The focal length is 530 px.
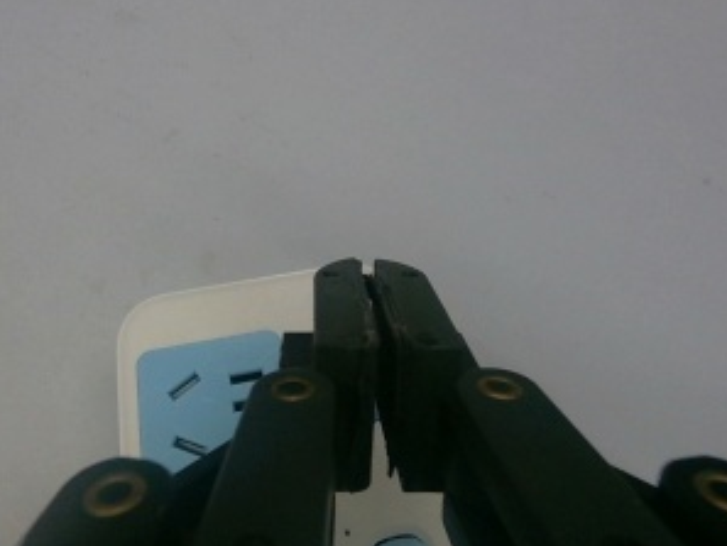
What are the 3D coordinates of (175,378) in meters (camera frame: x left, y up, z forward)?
(0.044, -0.025, 0.121)

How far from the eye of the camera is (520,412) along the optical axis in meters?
0.068

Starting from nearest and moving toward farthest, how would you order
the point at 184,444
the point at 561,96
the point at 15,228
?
the point at 184,444
the point at 15,228
the point at 561,96

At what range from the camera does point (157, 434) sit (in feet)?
0.376

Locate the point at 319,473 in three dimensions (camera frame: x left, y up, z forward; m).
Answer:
(0.005, -0.022, 0.057)

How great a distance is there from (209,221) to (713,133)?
196mm

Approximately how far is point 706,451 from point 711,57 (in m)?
0.171

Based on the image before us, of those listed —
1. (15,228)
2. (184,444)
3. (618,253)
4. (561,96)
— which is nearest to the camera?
(184,444)

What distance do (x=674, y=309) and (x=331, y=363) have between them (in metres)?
0.146

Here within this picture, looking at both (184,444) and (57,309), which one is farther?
(57,309)

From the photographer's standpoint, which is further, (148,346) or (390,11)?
(390,11)

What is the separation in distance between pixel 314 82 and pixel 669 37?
0.158m

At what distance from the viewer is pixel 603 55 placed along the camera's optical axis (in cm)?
23.3

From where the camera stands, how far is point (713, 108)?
0.736ft

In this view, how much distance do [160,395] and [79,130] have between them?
4.69 inches

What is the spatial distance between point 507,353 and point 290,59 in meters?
0.141

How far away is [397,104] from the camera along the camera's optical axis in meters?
0.208

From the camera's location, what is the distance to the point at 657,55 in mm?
236

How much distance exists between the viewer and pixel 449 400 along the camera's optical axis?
7.4 centimetres

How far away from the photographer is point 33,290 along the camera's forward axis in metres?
0.157

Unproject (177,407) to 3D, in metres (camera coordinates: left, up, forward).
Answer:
(0.042, -0.031, 0.118)

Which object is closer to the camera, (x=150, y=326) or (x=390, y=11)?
(x=150, y=326)

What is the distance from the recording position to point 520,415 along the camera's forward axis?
67 millimetres
